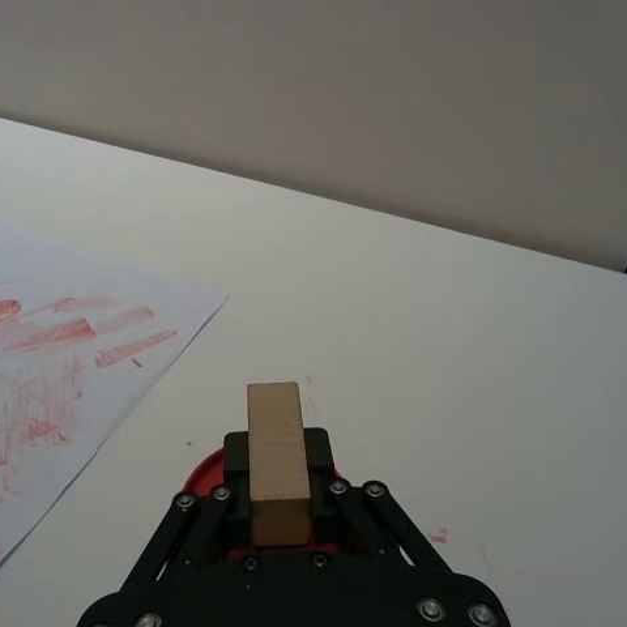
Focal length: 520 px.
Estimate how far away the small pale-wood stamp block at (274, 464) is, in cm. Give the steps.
Real size: about 1.7 cm
Edges: (248, 465), (305, 463)
Apparent size = sqrt((305 - 248)^2 + (465 - 463)^2) = 57 px
Distance from the camera = focal length * real size / apparent size = 520 * 1.7 / 57 = 15.5 cm
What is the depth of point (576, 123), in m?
0.302
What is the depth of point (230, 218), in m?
0.347
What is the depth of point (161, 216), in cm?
34.9
